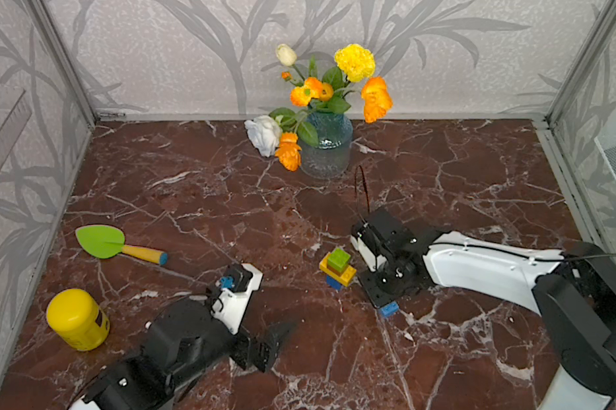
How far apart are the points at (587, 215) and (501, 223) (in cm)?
22.9
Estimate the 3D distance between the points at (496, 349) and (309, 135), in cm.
51.0
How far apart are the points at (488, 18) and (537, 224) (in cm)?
45.8
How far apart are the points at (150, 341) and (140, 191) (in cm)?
56.4
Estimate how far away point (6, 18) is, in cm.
93.7
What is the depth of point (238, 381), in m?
0.834
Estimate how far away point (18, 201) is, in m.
0.974
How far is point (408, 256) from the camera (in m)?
0.681
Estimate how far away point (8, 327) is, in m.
0.939
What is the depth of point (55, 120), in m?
1.122
